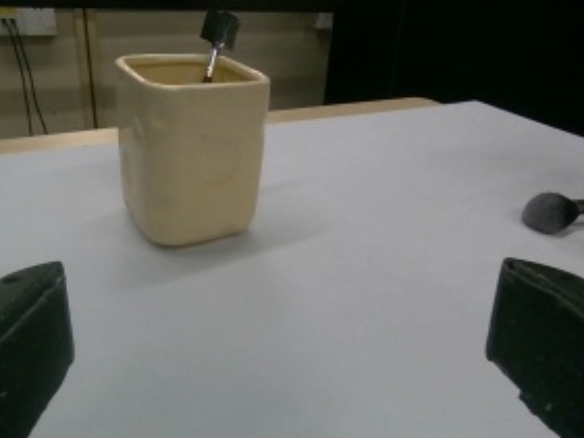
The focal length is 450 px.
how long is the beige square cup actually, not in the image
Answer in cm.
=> Approximately 13.4 centimetres.
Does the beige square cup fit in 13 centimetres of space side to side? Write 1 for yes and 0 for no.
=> 1
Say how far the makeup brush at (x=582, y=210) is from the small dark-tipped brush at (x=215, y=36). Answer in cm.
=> Around 32.6 centimetres, point to point.
